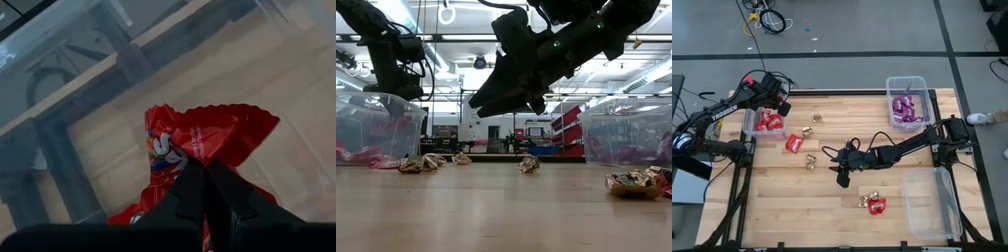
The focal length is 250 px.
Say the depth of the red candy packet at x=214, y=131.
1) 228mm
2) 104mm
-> 2
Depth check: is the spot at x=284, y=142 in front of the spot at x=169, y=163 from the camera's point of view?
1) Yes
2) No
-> 2
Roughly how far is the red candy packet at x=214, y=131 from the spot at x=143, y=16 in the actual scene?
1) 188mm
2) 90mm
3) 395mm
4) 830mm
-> 1
